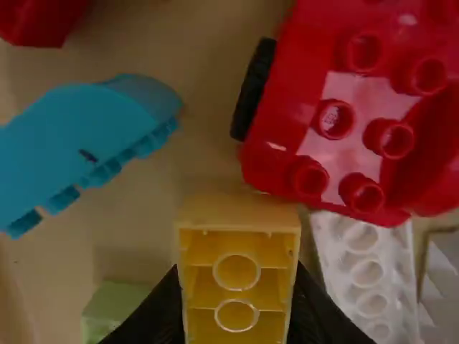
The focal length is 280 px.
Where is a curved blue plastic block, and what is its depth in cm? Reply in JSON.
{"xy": [72, 147], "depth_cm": 6.8}
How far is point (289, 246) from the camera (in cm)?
7.5
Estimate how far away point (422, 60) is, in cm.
6.4
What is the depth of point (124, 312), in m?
0.11
